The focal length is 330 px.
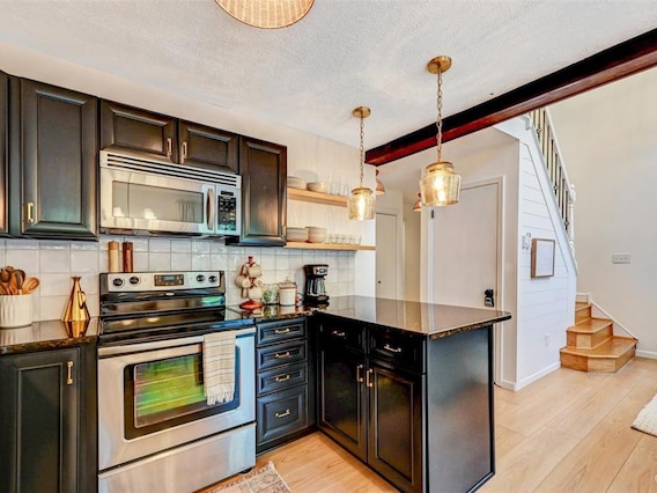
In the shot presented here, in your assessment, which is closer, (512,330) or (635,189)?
(512,330)

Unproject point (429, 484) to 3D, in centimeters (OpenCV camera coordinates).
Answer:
(52, 122, 170)

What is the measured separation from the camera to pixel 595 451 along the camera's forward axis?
232 cm

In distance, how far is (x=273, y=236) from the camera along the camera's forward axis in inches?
102

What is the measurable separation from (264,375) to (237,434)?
37cm

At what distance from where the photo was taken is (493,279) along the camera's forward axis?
3562 mm

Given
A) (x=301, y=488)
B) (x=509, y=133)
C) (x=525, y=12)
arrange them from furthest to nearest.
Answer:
(x=509, y=133), (x=301, y=488), (x=525, y=12)

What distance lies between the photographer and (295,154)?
3105 mm

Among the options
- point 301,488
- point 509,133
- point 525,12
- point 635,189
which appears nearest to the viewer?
point 525,12

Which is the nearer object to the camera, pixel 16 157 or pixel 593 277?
pixel 16 157

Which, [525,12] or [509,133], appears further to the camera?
[509,133]

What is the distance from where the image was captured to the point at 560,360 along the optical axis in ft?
13.6

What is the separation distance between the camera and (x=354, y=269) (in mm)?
3475

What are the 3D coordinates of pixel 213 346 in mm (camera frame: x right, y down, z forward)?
(-665, 578, 1908)

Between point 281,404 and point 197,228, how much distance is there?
1.34 meters

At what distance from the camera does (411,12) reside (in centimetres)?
159

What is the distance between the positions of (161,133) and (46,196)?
2.33 ft

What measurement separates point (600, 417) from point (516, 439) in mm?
951

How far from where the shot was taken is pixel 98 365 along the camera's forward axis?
1.62 m

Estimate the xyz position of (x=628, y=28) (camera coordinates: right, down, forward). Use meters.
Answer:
(1.54, -1.12, 1.71)

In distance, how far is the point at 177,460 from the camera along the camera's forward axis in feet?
5.98

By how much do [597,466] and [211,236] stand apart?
3.00 m

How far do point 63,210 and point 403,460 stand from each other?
230 centimetres
